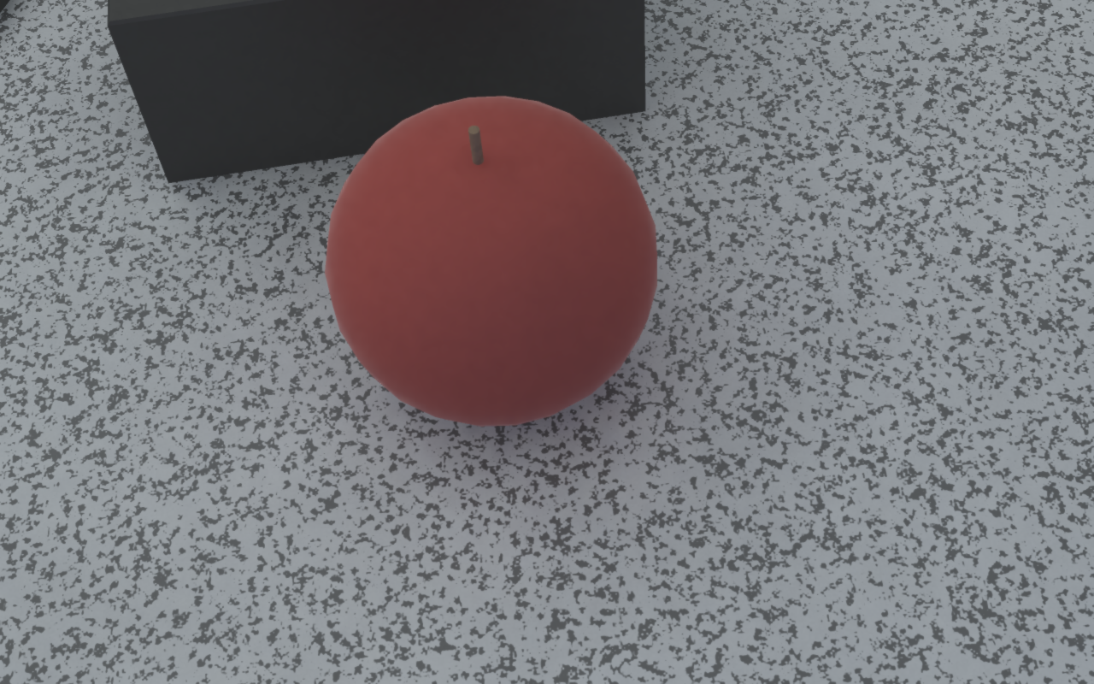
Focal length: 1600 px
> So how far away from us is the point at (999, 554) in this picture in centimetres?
37.5 cm
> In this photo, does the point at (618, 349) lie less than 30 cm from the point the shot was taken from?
no
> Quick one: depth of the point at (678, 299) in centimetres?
42.2 cm
